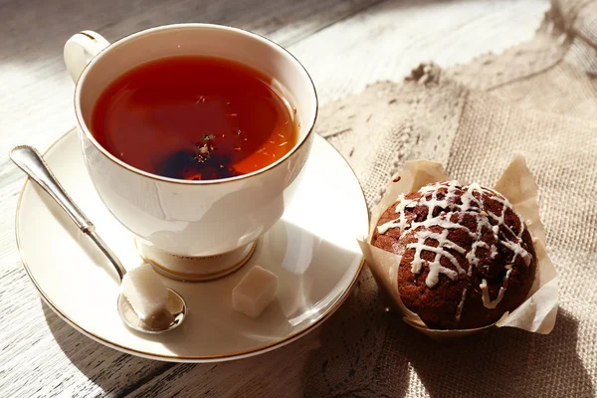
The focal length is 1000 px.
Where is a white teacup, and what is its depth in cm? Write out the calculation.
Pixel: (183, 205)
Edges: (153, 28), (227, 273)
Apparent span = sqrt((227 - 153)^2 + (273 - 28)^2) = 256 px
Physical span: about 10.1 cm
Depth = focal length * physical span / apparent span = 1000 * 10.1 / 256 = 39.5 cm
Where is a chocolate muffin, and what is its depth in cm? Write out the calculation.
Pixel: (459, 255)
Edges: (395, 203), (520, 302)
Apparent span = sqrt((520 - 395)^2 + (302 - 203)^2) = 159 px
Physical span: about 6.5 cm
Depth = focal length * physical span / apparent span = 1000 * 6.5 / 159 = 40.9 cm
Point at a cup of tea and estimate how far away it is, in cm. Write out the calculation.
Pixel: (193, 137)
Edges: (139, 32), (249, 255)
Apparent span = sqrt((249 - 139)^2 + (255 - 32)^2) = 249 px
Physical span: about 10.1 cm
Depth = focal length * physical span / apparent span = 1000 * 10.1 / 249 = 40.6 cm
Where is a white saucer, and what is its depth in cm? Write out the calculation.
Pixel: (210, 318)
Edges: (25, 265), (362, 262)
Apparent span = sqrt((362 - 25)^2 + (265 - 262)^2) = 337 px
Physical span: about 14.0 cm
Depth = focal length * physical span / apparent span = 1000 * 14.0 / 337 = 41.5 cm
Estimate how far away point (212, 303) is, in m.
0.40
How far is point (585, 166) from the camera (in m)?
0.50
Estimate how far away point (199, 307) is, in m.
0.40
